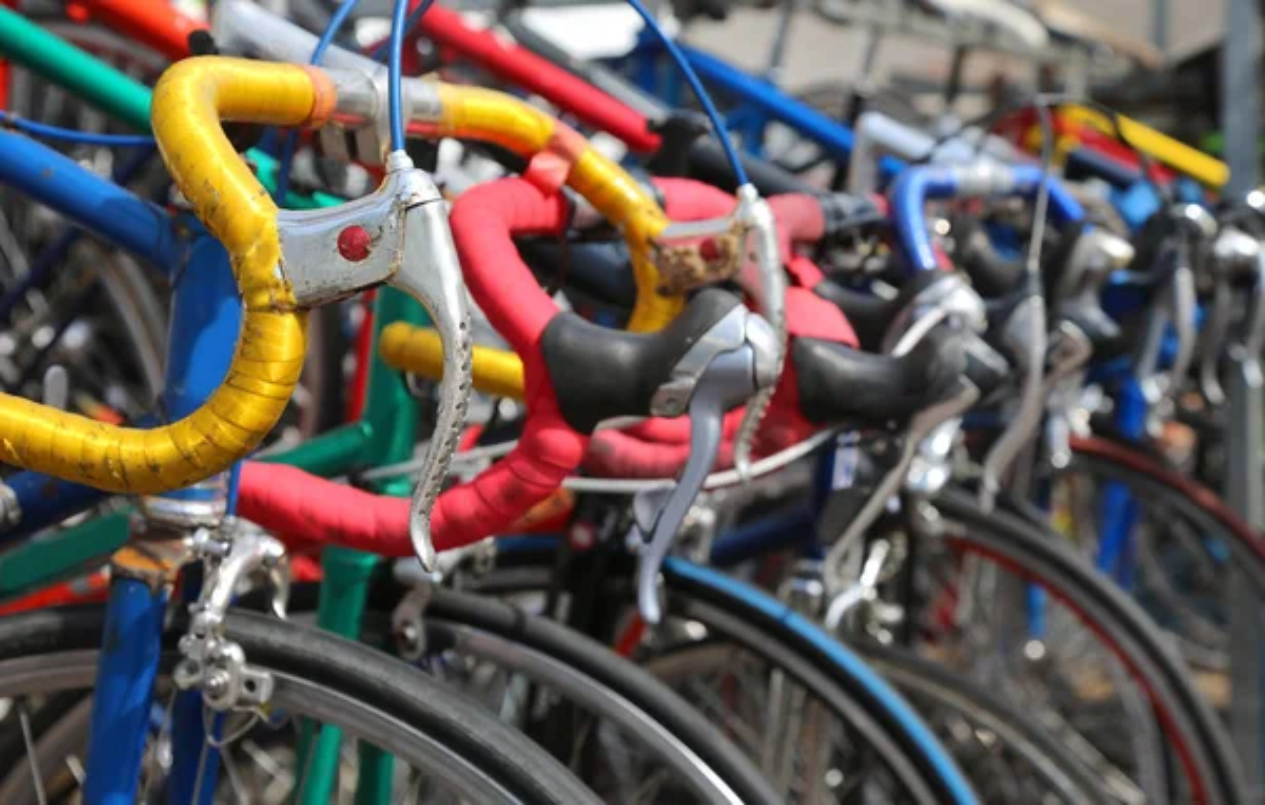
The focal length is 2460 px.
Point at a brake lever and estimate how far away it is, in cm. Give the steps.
Pixel: (405, 266)
Endpoints: (363, 199), (431, 565)
Span in the image = √((431 − 363)² + (565 − 199)²) = 372 px
Physical span ≈ 12.5 cm
Distance = focal length × physical span / span in the image = 2460 × 12.5 / 372 = 82.7 cm
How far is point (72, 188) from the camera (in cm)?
97.8
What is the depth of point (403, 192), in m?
0.824
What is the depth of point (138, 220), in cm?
97.6
